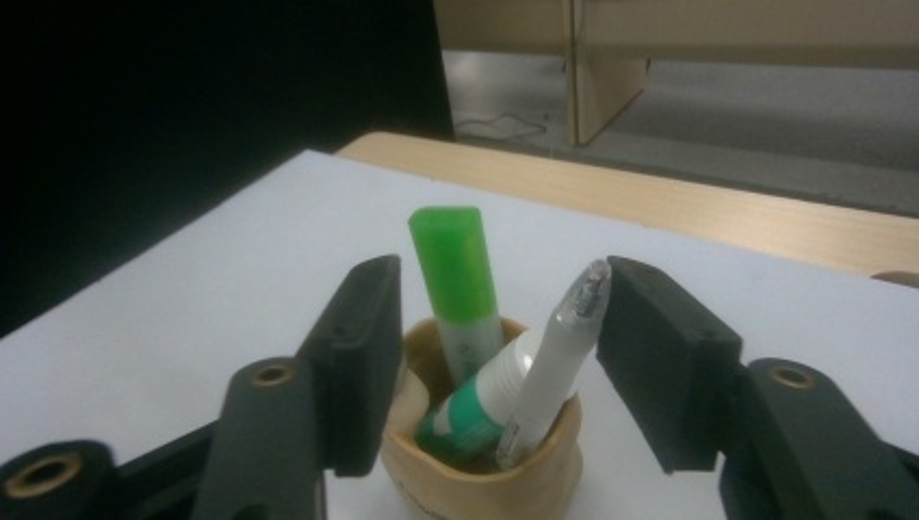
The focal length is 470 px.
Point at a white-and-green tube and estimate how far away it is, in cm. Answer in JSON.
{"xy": [477, 406], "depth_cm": 16.0}
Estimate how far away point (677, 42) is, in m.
1.38
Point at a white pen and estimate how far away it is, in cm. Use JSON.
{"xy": [553, 369], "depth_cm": 10.4}
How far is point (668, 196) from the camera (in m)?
0.39
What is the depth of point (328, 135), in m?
1.14
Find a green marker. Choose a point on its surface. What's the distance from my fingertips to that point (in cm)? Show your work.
Where the fingertips would meet: pixel (496, 287), depth ≈ 11.2 cm
Green marker: pixel (456, 271), depth ≈ 16.0 cm
Forward = object depth - fingertip depth = 16.0 - 11.2 = 4.8 cm
Right of the fingertips ≈ -1.0 cm
Down from the fingertips ≈ -0.2 cm
Distance = √(forward² + right² + down²) = √(4.8² + (-1.0)² + (-0.2)²) = 4.9 cm
